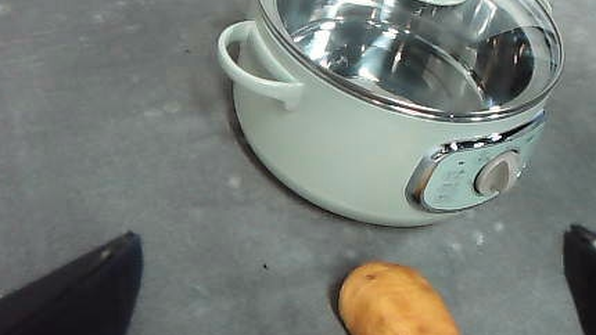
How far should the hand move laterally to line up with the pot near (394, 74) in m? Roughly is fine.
0.04m to the right
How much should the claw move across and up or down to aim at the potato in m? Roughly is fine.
0.03m to the right and 0.17m down
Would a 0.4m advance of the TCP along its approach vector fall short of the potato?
No
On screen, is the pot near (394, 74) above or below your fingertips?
Above
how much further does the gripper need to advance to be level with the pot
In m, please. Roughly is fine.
0.42m
